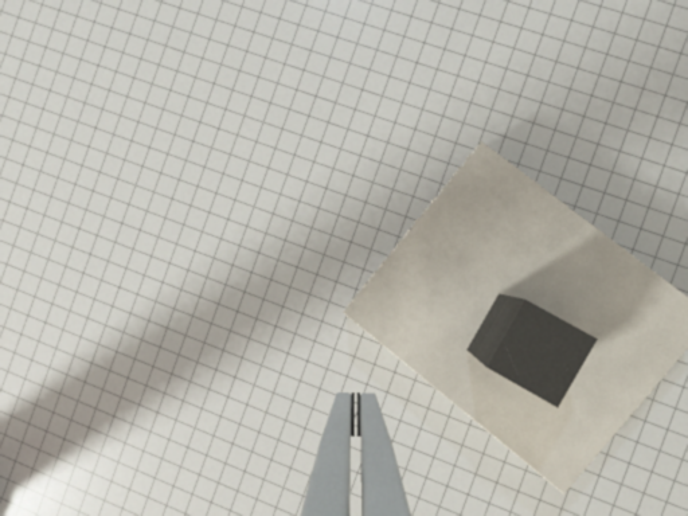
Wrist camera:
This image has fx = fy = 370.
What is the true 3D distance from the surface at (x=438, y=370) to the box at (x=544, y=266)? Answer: 100 mm
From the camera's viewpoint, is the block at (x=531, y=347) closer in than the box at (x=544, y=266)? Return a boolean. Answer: True
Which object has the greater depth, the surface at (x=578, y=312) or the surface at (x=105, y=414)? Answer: The surface at (x=105, y=414)
